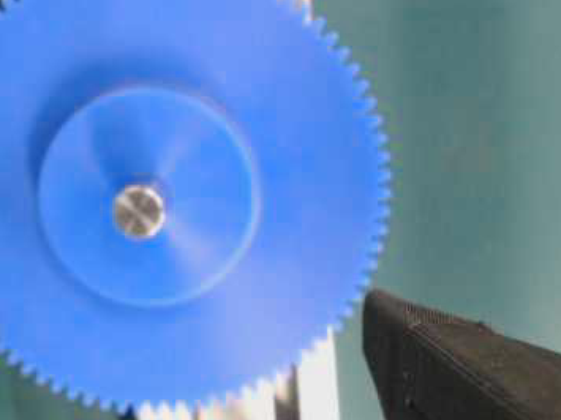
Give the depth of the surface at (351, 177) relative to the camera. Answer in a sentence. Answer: The distance from the camera to the surface at (351, 177) is 0.220 meters.
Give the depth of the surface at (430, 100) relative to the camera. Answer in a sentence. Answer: The distance from the camera to the surface at (430, 100) is 0.318 meters.
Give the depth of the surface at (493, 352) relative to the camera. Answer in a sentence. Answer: The distance from the camera to the surface at (493, 352) is 0.125 meters.
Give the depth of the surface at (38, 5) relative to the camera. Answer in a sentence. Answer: The distance from the camera to the surface at (38, 5) is 0.204 meters.
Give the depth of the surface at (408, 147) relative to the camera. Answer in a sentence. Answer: The distance from the camera to the surface at (408, 147) is 0.321 meters.
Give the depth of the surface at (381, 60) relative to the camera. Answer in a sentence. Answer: The distance from the camera to the surface at (381, 60) is 0.316 meters.
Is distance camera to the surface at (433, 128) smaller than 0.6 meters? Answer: yep
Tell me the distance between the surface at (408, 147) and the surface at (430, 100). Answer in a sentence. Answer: The surface at (408, 147) and the surface at (430, 100) sit about 0.016 meters from each other.
